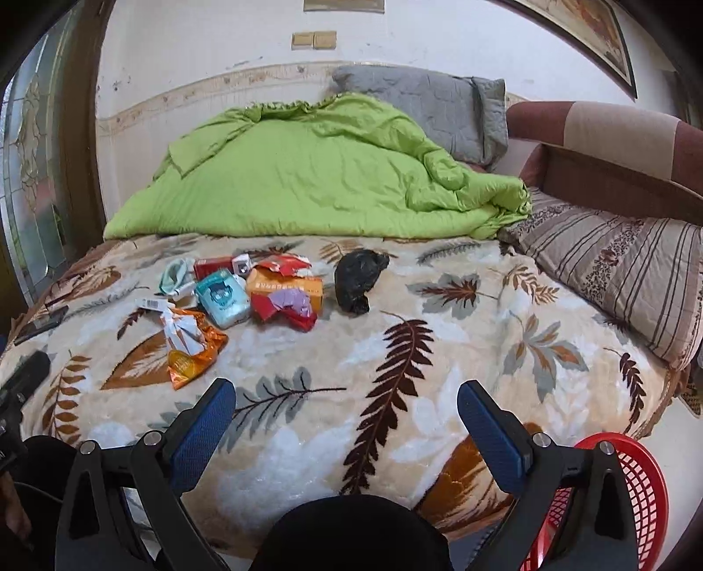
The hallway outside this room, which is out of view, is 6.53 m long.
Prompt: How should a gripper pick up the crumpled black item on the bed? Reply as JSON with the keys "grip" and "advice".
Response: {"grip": "gentle pinch", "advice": "Close slowly around the middle and lift straight up, as it looks soft and could tear."}

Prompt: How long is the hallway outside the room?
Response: 6.53 m

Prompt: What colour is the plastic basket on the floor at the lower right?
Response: Red

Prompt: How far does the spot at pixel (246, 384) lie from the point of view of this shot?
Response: 23.6cm

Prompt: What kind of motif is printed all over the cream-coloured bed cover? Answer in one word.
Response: Leaves

